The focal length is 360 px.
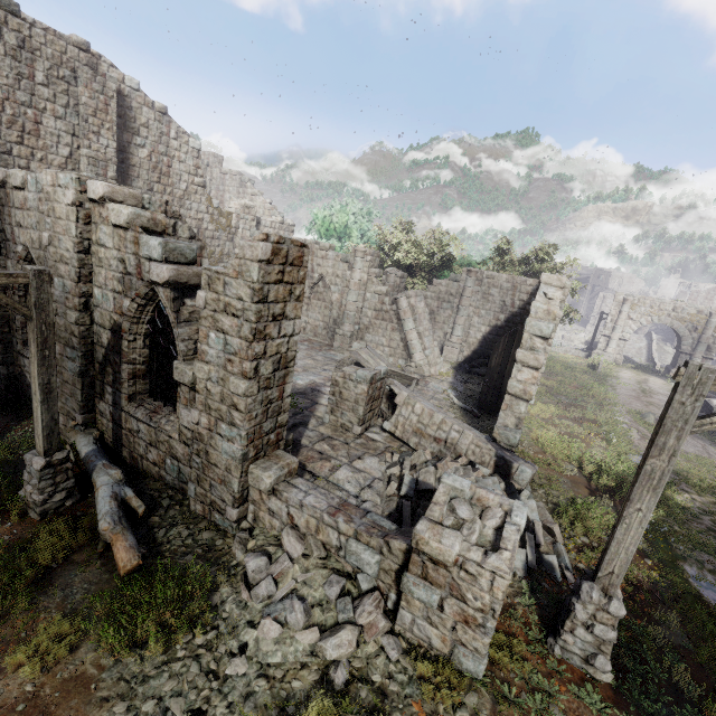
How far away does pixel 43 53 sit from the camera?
45.8ft

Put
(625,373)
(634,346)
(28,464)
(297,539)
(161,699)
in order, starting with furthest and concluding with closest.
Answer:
(634,346) > (625,373) > (28,464) > (297,539) > (161,699)

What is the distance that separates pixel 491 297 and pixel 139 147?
68.6 feet

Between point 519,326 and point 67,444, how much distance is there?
17676 mm

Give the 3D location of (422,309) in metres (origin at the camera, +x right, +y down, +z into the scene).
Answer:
(3.59, -2.71, 19.95)

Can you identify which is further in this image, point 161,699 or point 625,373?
point 625,373

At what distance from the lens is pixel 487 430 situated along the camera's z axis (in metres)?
13.1

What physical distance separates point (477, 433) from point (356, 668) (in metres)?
7.13

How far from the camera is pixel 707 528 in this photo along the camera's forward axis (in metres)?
9.40

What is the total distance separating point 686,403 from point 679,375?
360 millimetres

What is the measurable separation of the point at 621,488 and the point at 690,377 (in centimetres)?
834

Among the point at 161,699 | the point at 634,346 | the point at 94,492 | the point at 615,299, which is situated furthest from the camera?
the point at 634,346

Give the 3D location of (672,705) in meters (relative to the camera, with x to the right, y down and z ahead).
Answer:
(4.54, 5.01, 5.16)

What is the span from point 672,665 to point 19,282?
12257 mm

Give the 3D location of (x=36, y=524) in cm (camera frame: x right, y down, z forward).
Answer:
(-616, 318, 685)

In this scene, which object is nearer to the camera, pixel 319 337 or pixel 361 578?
pixel 361 578

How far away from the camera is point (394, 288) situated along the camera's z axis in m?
25.0

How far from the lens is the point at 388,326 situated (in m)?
20.6

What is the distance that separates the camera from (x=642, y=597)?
6.92 m

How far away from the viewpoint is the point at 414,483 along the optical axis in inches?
343

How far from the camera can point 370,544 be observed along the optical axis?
589 cm

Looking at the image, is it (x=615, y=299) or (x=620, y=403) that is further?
(x=615, y=299)

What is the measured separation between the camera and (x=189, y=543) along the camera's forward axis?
22.0ft
